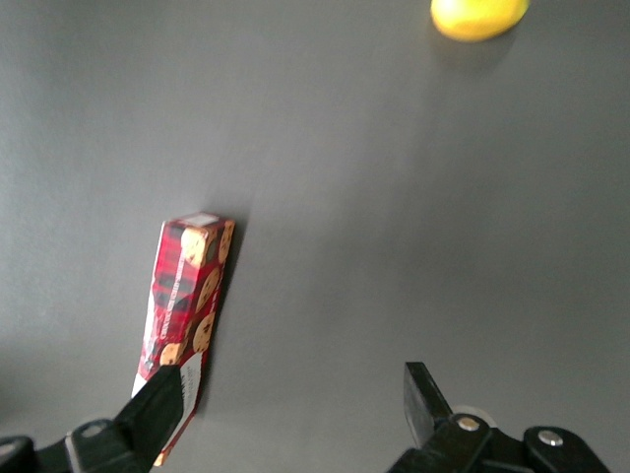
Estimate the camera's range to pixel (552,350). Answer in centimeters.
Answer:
43.7
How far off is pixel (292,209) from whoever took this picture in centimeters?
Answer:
41.2
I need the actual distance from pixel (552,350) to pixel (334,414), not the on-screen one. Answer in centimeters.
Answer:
26.4
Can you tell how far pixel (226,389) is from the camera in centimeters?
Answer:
45.1
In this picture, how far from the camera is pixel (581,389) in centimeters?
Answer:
44.5
